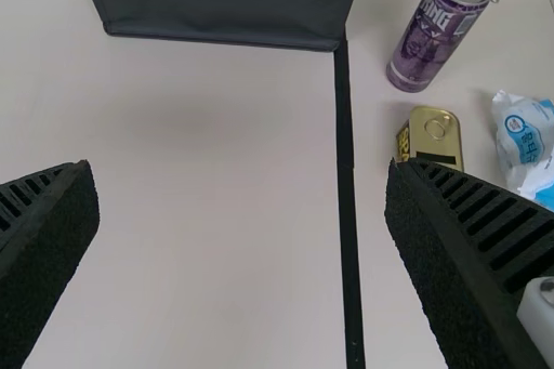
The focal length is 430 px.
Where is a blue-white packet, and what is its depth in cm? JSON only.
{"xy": [542, 150], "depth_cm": 43.4}
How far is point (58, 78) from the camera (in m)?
0.494
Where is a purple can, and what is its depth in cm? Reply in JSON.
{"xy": [436, 29], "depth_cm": 42.1}
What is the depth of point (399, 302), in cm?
41.5
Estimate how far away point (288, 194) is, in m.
0.454
